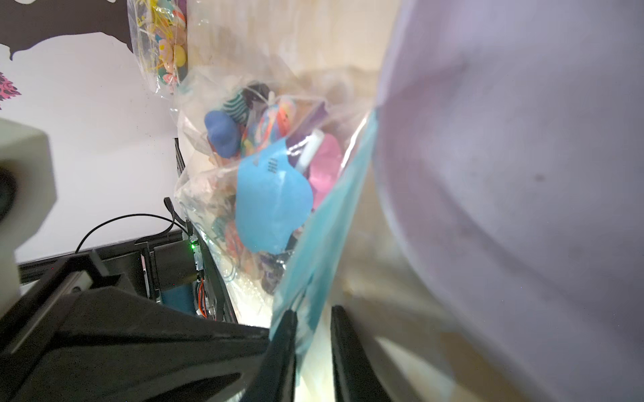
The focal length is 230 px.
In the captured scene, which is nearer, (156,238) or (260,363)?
(260,363)

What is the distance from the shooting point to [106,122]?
0.456 m

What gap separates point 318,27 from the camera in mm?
85

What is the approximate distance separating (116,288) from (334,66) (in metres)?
0.129

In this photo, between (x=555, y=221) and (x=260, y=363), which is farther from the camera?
(x=260, y=363)

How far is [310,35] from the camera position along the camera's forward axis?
0.292 feet

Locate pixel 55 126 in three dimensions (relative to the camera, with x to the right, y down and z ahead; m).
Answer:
(-0.483, -0.118, 0.420)

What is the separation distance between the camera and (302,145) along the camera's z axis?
0.257 ft

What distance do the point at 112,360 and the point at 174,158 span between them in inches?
22.32

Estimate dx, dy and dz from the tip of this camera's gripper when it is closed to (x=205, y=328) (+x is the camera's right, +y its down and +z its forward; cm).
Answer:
(-4.9, 0.5, 0.4)

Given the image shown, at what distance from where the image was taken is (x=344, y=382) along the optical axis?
0.061m

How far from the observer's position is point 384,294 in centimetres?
7.7

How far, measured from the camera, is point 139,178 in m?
0.540

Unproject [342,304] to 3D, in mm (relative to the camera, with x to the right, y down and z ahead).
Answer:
(12, 44, 96)

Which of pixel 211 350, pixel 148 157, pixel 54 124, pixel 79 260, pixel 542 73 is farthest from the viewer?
pixel 148 157

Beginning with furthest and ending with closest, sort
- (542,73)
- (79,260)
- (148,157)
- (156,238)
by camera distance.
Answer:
(148,157)
(156,238)
(79,260)
(542,73)

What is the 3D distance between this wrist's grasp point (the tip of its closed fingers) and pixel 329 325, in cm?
1.4

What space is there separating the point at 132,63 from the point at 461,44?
0.578 m

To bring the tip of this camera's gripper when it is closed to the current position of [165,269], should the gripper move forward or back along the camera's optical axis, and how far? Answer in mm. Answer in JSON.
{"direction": "forward", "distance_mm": 225}

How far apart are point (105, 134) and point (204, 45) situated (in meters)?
0.406

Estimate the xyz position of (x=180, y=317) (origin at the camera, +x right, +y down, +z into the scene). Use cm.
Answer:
(-5.9, 5.1, 10.0)

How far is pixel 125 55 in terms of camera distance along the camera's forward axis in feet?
1.381

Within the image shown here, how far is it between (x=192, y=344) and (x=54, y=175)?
608mm

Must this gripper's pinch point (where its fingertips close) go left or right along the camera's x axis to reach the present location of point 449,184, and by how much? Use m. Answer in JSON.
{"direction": "right", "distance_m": 0.031}

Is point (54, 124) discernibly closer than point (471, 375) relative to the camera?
No

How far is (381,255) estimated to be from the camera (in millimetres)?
76
